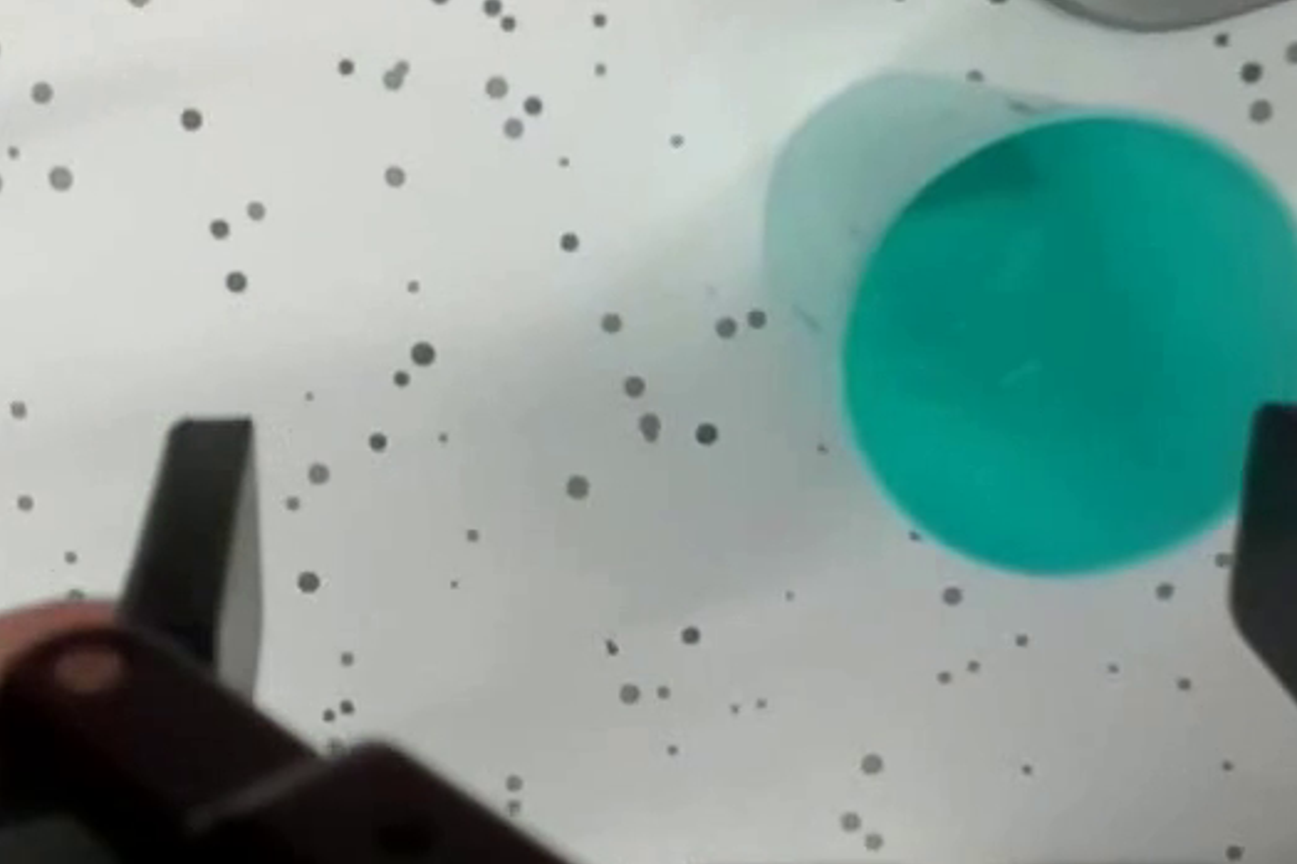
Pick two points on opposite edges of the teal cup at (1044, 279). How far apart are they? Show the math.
Physical size ≈ 4.7 cm
Opposite edges: (989, 561), (1078, 107)
Size in the image = sqrt((1078 - 989)^2 + (561 - 107)^2) = 463 px
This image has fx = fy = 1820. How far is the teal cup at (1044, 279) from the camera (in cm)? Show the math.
Distance from the camera = focal length * physical size / size in the image = 1820 * 4.7 / 463 = 18.5 cm
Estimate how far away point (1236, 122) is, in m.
0.245
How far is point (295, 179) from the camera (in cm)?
24.9
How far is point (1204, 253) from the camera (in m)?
0.183
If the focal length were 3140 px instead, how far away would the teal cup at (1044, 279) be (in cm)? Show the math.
Distance from the camera = focal length * physical size / size in the image = 3140 * 4.7 / 463 = 31.9 cm
